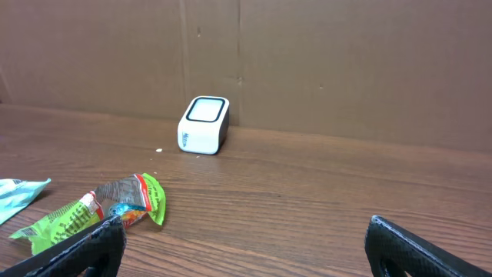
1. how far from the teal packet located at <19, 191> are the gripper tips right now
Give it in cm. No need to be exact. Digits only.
43
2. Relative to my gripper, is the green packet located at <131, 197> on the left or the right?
left
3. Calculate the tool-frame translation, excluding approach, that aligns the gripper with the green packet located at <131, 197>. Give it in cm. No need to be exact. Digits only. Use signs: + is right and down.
[-15, 14]
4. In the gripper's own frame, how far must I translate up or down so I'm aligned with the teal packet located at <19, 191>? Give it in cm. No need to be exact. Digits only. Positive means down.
16
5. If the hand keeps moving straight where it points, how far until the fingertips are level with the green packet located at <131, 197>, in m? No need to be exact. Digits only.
0.20
